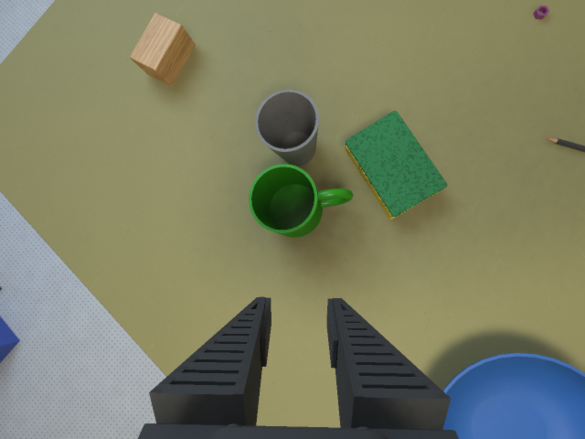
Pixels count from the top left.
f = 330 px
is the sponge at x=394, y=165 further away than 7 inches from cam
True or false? true
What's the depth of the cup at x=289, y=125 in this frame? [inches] 16.0
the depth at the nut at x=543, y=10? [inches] 15.7
